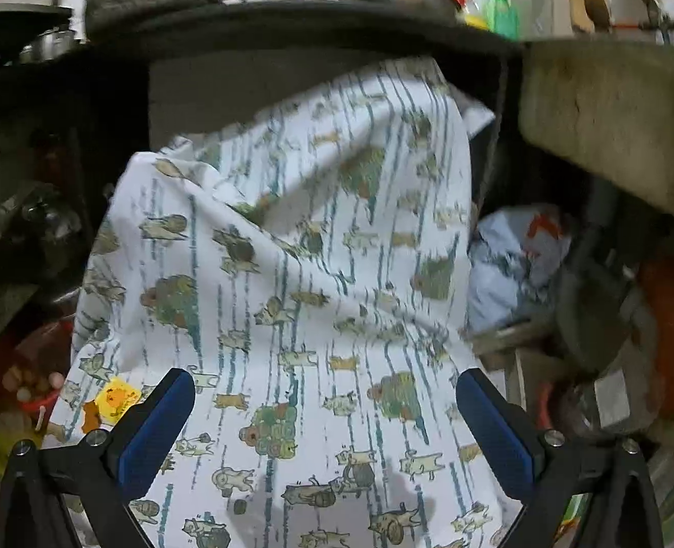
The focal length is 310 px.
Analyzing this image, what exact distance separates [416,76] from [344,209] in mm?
237

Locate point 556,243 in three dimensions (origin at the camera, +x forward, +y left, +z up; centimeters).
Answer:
(46.6, -40.0, 5.7)

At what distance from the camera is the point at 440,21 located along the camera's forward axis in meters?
0.304

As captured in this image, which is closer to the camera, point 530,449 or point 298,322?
point 530,449

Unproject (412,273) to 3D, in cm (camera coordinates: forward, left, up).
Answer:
(47.4, -11.6, 0.1)

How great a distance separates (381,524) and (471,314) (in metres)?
0.420

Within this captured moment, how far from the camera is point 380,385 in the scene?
1.274 feet

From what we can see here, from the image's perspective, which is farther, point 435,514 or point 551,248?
point 551,248

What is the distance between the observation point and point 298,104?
0.433 meters

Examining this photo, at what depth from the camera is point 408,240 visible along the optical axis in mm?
462

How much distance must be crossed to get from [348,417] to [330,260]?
0.213m

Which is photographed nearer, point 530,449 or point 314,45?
point 530,449

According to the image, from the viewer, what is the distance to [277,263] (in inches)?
12.83

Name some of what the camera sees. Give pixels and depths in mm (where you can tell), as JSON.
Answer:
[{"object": "orange scrap", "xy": [91, 417], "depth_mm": 272}, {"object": "cloth", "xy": [306, 268], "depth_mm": 341}, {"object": "stone sink", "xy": [607, 139]}, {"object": "yellow wrapper", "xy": [117, 398], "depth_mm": 304}]

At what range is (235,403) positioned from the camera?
342 millimetres

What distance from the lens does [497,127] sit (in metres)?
0.427

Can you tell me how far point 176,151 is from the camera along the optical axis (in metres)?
0.418

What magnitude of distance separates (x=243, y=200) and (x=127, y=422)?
322 mm
